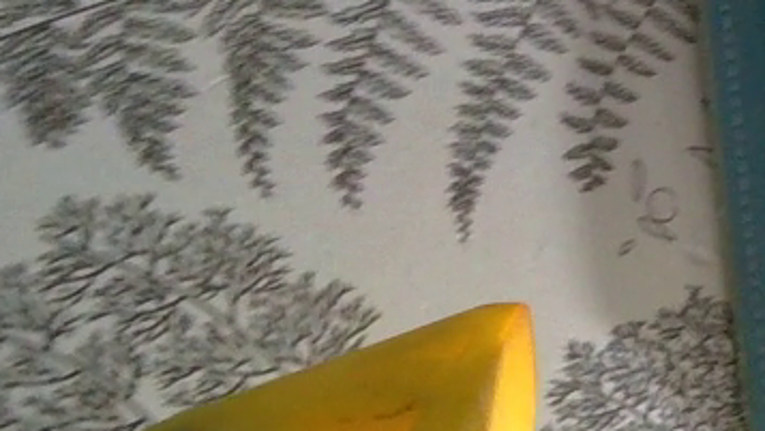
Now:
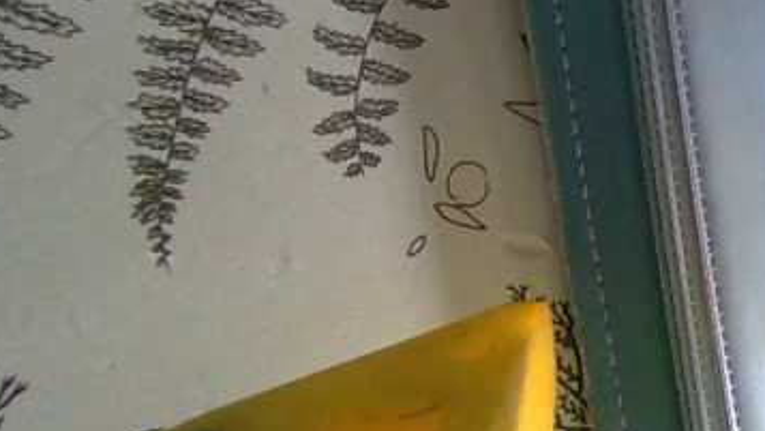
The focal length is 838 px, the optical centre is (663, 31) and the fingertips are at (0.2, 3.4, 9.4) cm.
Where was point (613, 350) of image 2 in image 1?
[762, 342]
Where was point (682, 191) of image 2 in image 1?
out of view
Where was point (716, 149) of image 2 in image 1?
out of view
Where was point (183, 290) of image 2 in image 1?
[476, 261]
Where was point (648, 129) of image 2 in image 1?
out of view
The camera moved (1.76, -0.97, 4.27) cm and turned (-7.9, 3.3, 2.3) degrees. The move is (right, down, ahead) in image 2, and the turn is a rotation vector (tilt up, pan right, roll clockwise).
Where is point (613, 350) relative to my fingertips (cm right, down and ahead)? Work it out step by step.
In image 1: (762, 342)
Lens distortion: small
Corrected for the turn = (762, 342) rotated by (7.9, -3.3, -2.3) degrees = (720, 212)
Shift in y = 212 − 350 = -138 px
Pixels from centre = 212 − 31 = 181 px
Depth = (focal length × move down − pixels from centre × move ahead) ÷ shift = (838 × (-0.97) − 181 × 4.27) ÷ (-138) = (-812.86 − 772.87) ÷ (-138) = -1585.73 ÷ (-138) = 11.5 cm
Right of the camera = (x − centre x) × depth ÷ focal length = (613 − 663) × 11.5 ÷ 838 = -0.7 cm
Down from the camera = (y − centre y) × depth ÷ focal length = (350 − 31) × 11.5 ÷ 838 = 4.4 cm
Offset = (right, down, depth) − fingertips = (-0.7, 4.4, 11.5) − (0.2, 3.4, 9.4) = (-0.9, 1.0, 2.1) cm
Is that point where the fingertips would close? maybe
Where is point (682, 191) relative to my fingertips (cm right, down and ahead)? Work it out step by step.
In image 1: out of view, so can't triangulate
Estimated depth ≈ 11.1 cm
Right of the camera = (x − centre x) × depth ÷ focal length = (682 − 663) × 11.1 ÷ 838 = 0.3 cm
Down from the camera = (y − centre y) × depth ÷ focal length = (191 − 31) × 11.1 ÷ 838 = 2.1 cm
Offset = (right, down, depth) − fingertips = (0.3, 2.1, 11.1) − (0.2, 3.4, 9.4) = (0.1, -1.3, 1.7) cm
Is that point where the fingertips would close? no
